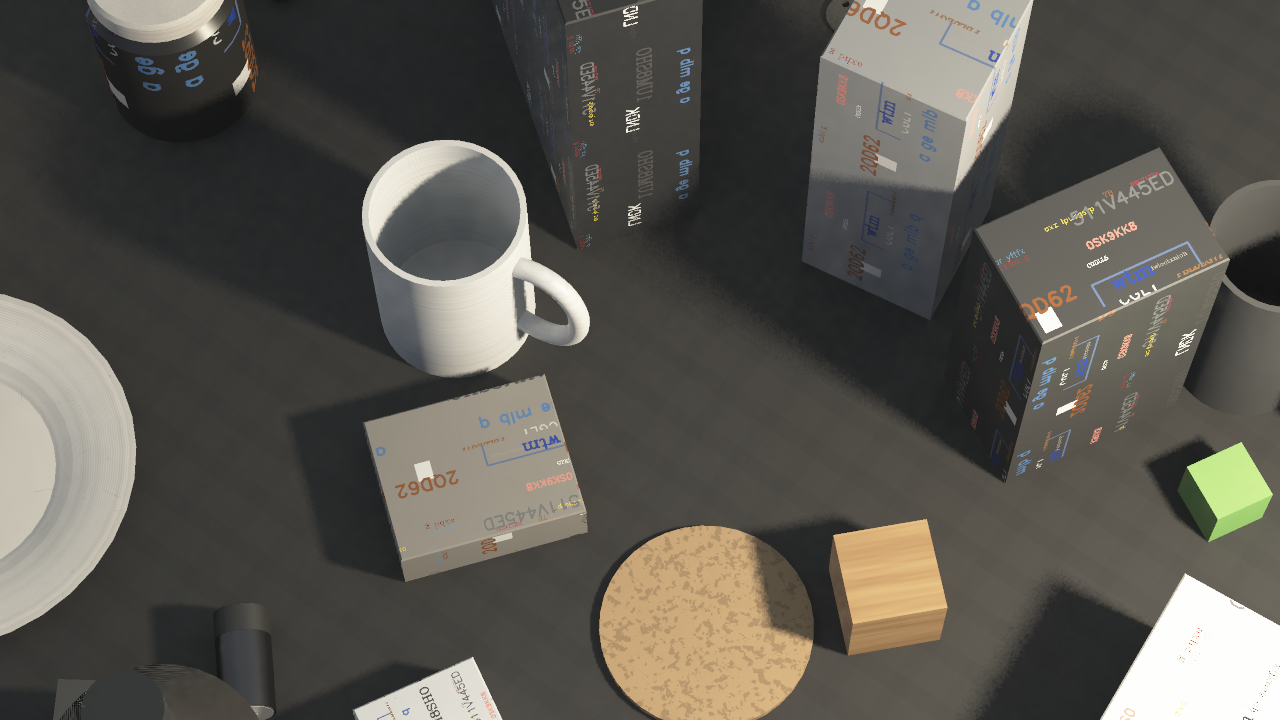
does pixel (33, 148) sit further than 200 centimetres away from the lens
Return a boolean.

false

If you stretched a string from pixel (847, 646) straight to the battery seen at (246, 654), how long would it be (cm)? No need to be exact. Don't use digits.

twenty-eight centimetres

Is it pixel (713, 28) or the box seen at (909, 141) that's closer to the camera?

the box seen at (909, 141)

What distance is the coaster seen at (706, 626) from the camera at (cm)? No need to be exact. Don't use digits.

one hundred forty-four centimetres

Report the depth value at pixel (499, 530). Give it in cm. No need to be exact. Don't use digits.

one hundred forty-three centimetres

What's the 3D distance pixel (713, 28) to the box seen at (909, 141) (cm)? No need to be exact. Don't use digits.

twenty-four centimetres

